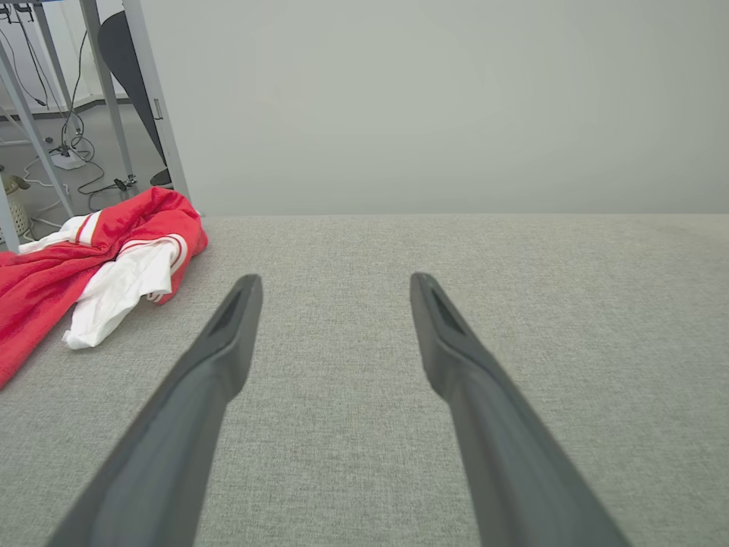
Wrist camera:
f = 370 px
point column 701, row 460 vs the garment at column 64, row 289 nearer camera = Point column 701, row 460
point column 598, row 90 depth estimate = 22 in
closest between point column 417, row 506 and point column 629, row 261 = Point column 417, row 506
